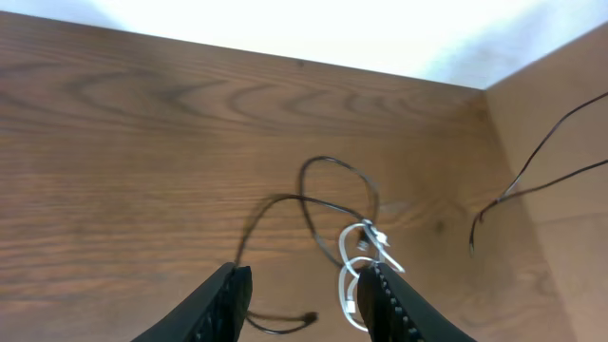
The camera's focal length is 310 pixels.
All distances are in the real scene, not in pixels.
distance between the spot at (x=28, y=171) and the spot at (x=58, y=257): 10 centimetres
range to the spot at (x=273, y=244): 45 centimetres
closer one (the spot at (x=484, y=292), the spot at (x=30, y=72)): the spot at (x=30, y=72)
